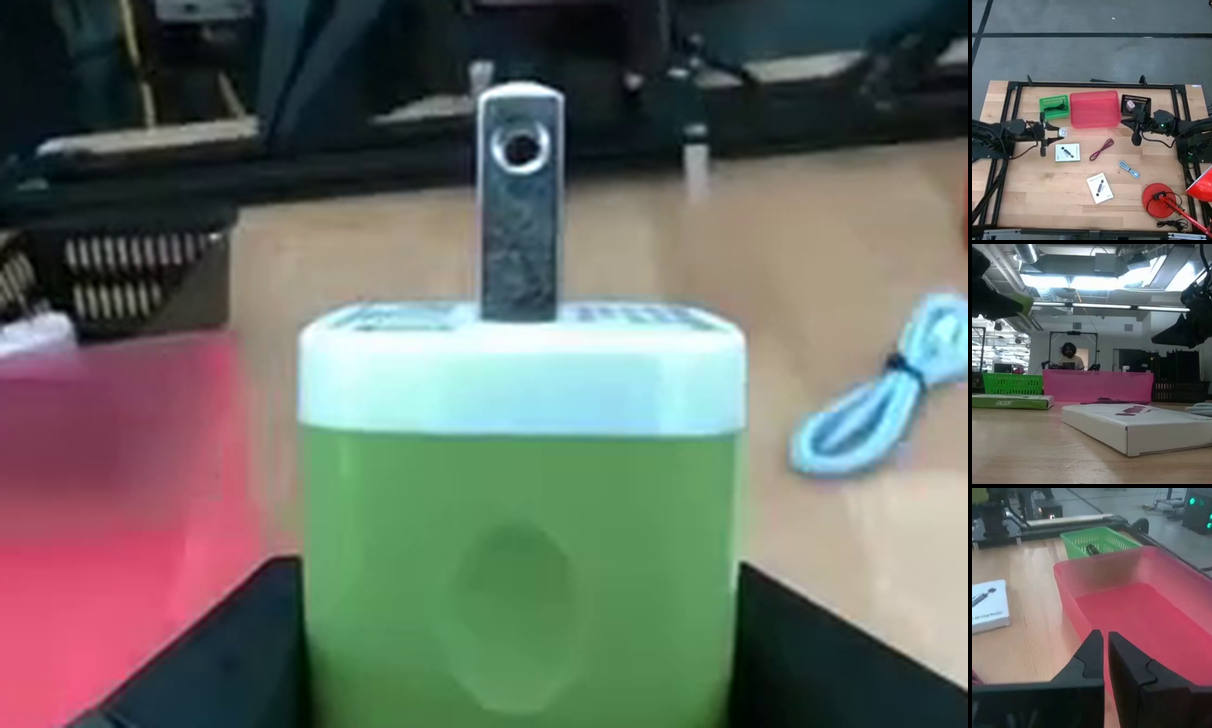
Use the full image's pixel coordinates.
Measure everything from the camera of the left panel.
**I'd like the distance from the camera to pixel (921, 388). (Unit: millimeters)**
About 442 mm from the camera.

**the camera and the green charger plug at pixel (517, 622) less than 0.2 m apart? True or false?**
True.

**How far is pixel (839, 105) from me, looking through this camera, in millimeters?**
666 mm or so.

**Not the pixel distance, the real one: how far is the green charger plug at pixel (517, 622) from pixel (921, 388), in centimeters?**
Roughly 38.6 cm.

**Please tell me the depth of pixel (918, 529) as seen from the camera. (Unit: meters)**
0.385 m from the camera.

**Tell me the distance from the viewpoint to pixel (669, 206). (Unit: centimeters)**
It's 63.7 cm away.

